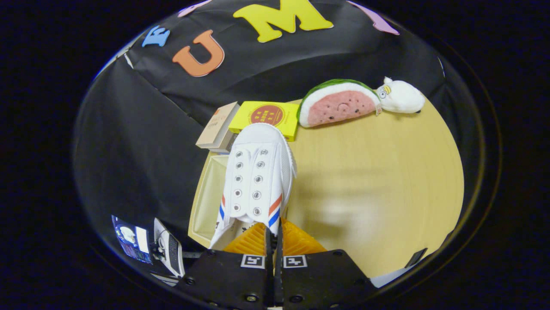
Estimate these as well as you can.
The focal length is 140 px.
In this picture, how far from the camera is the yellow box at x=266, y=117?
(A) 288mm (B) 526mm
B
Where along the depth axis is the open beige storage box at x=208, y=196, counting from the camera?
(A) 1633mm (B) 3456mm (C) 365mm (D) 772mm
C
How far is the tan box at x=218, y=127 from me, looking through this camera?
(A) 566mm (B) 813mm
A
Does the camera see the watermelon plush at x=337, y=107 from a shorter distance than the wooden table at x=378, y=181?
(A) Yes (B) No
B
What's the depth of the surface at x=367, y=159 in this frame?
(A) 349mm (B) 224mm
A
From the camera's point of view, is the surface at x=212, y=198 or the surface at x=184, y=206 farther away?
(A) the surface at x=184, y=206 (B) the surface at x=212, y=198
A
